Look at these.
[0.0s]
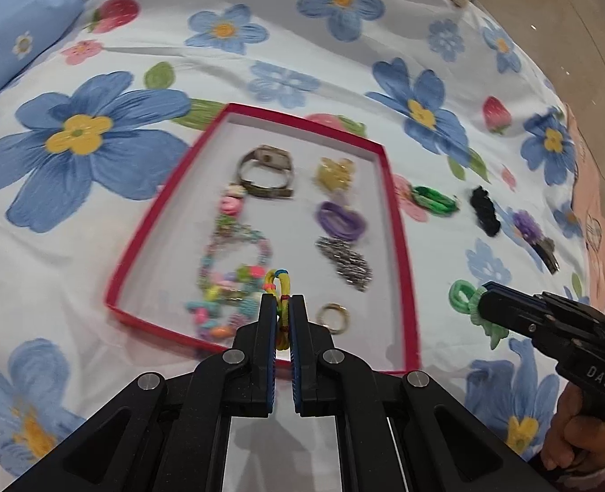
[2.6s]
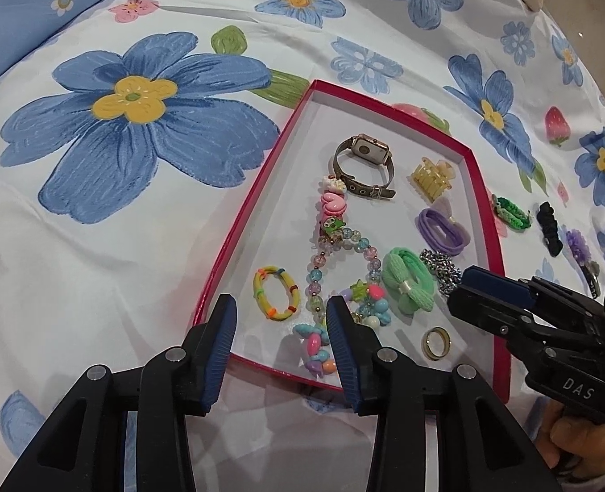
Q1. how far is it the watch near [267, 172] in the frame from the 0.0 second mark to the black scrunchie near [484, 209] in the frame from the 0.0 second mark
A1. roughly 32.9 cm

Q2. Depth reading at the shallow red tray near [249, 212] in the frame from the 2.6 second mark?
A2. roughly 16.9 cm

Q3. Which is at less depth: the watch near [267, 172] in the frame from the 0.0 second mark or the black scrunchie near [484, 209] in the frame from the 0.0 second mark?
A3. the watch

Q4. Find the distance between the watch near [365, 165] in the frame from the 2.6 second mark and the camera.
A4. roughly 24.7 cm

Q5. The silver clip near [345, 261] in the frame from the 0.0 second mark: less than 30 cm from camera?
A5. yes

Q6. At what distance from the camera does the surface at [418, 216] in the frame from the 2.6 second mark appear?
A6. roughly 22.6 cm

